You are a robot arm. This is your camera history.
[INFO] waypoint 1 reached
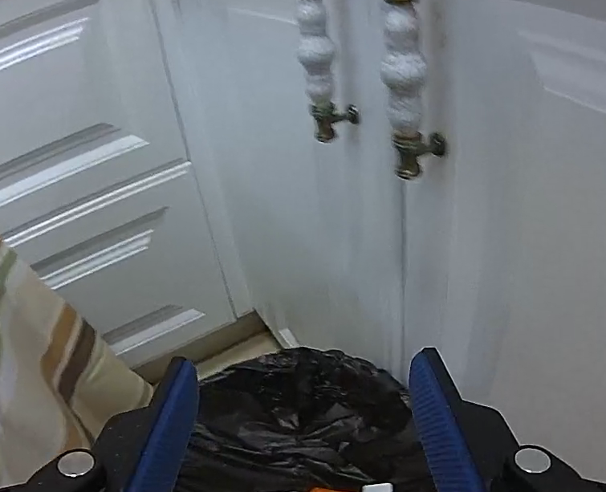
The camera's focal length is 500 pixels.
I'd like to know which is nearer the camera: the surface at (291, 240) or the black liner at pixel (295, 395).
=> The black liner at pixel (295, 395).
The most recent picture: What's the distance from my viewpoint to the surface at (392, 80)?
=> 220 mm.
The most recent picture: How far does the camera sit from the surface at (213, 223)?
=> 734 mm.
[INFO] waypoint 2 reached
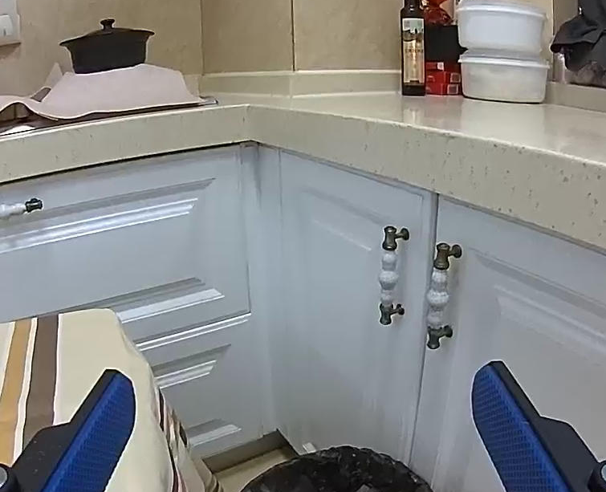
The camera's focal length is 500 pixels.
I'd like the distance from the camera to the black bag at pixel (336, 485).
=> 640 mm.
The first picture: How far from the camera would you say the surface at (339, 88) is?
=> 306 mm.
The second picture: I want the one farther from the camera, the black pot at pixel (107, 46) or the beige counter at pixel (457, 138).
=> The black pot.
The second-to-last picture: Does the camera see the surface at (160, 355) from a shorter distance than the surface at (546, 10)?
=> No.
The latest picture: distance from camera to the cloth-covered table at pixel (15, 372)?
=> 445 mm.
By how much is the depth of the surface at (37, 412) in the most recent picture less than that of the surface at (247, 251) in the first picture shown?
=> 346 mm.
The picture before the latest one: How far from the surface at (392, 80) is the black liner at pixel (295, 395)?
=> 324 mm.
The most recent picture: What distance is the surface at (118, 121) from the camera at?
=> 659 mm.
